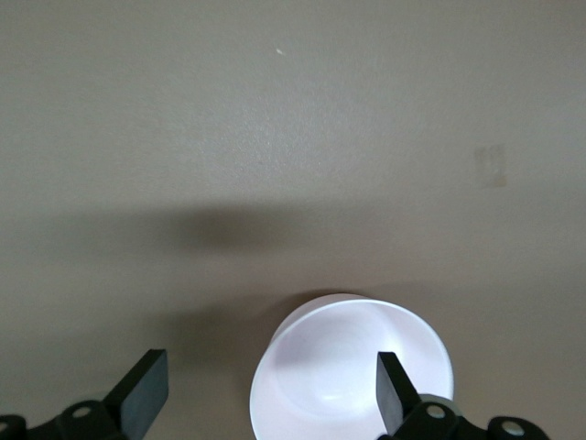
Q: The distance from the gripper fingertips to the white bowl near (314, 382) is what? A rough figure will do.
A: approx. 10 centimeters
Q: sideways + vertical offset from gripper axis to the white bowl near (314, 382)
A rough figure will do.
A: 2 centimeters right and 6 centimeters down
